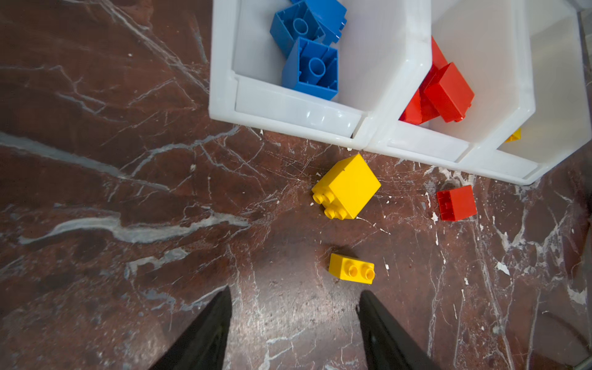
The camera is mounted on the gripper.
> Should a centred tool travel towards or away from the right side of the frame to grab the red lego at (457, 199)?
towards
> Trimming the picture from its right side, which would disappear sooner: the red lego at (457, 199) or the yellow lego at (346, 188)?
the red lego
